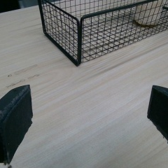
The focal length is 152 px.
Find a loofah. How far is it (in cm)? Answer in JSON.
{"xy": [148, 12], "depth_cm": 34.5}
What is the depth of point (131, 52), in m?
0.287
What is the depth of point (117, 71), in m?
0.252
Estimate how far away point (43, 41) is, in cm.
33.1
